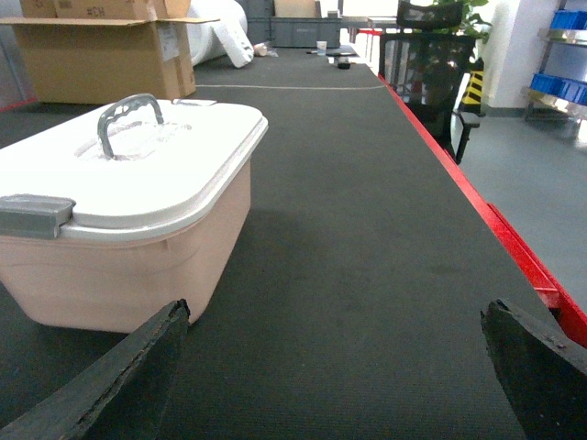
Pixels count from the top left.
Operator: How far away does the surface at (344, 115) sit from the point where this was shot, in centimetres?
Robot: about 113.0 centimetres
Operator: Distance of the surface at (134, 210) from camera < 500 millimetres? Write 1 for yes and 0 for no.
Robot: 1
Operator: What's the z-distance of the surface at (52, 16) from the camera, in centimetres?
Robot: about 111.9 centimetres
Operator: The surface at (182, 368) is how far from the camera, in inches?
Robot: about 13.6 inches
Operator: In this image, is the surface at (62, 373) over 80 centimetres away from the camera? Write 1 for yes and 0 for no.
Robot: 0
